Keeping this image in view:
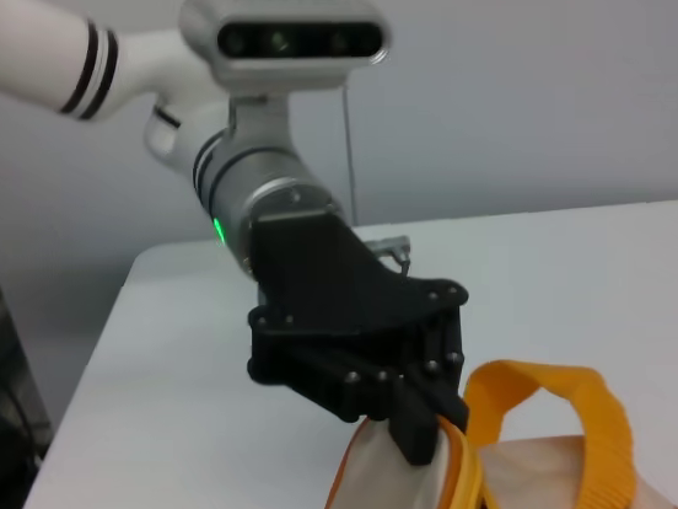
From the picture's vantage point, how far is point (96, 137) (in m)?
0.785

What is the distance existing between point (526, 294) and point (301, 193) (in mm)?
377

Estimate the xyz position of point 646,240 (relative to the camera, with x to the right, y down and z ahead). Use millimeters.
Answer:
(287, -13, 700)

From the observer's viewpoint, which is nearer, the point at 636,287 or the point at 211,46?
the point at 211,46

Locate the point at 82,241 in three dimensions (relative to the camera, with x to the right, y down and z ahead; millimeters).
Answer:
(-291, -15, 851)

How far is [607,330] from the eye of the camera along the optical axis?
58.5 centimetres

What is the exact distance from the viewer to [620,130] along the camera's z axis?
2.641ft

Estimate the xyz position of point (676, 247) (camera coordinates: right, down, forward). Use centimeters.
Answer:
(30.8, -0.6, 68.5)

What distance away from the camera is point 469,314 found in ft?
2.027

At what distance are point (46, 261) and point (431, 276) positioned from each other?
0.464 metres

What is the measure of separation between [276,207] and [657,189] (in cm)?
65.7

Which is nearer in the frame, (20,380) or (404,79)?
(404,79)

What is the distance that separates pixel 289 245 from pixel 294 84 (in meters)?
0.088

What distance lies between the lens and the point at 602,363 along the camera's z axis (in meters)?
0.552

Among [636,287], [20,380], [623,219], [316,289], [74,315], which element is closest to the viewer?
[316,289]

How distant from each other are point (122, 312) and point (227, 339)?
11.4 centimetres

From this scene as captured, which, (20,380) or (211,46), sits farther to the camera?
(20,380)

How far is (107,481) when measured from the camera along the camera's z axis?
48.8cm

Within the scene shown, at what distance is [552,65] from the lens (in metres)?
0.771

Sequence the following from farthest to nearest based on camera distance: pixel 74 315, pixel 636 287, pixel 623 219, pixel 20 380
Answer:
pixel 20 380
pixel 74 315
pixel 623 219
pixel 636 287

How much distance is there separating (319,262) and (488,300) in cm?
38.9

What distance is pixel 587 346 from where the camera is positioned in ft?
1.872

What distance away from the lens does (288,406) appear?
1.761ft
